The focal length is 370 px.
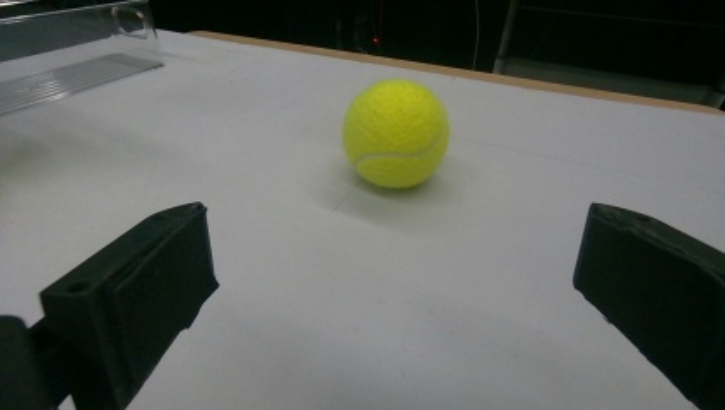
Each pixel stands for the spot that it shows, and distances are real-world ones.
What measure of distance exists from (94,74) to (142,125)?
12.9 cm

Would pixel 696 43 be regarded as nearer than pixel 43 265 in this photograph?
No

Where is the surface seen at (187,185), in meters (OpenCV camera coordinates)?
(-0.114, -0.014, 0.243)

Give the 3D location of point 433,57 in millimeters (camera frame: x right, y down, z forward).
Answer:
(287, -591, 1467)

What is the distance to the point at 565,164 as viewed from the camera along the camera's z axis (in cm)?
27.5

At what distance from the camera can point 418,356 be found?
0.495ft

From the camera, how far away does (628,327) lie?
3.06 inches

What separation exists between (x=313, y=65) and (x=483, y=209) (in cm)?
30.8

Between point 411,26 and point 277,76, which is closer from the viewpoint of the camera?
point 277,76

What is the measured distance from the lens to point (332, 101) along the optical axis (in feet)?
1.19

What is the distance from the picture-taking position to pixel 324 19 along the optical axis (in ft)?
4.42

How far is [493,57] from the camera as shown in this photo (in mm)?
1382

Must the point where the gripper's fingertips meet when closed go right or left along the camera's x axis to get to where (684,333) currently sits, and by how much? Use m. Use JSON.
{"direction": "right", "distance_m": 0.049}

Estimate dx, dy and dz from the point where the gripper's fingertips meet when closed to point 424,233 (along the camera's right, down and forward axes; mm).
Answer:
(27, 7, 99)

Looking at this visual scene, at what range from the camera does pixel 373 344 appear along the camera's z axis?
6.09 inches

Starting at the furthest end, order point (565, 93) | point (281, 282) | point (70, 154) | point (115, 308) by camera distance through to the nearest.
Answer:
point (565, 93) → point (70, 154) → point (281, 282) → point (115, 308)

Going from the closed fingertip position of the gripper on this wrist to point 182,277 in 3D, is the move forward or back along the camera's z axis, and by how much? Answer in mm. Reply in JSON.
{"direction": "back", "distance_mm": 37}

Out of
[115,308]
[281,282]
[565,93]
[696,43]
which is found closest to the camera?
[115,308]

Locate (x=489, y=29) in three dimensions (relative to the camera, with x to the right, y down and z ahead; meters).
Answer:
(0.464, -0.635, 1.328)

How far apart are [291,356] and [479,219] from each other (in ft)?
0.44

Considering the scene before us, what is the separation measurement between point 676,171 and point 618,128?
0.07m

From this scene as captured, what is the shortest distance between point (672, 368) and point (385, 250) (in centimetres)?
13.9

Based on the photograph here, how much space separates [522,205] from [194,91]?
32.9 centimetres

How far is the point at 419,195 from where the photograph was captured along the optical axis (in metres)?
0.24

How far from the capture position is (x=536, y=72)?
1355mm

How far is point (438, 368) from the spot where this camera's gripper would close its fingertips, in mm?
70

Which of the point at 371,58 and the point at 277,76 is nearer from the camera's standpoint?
the point at 277,76
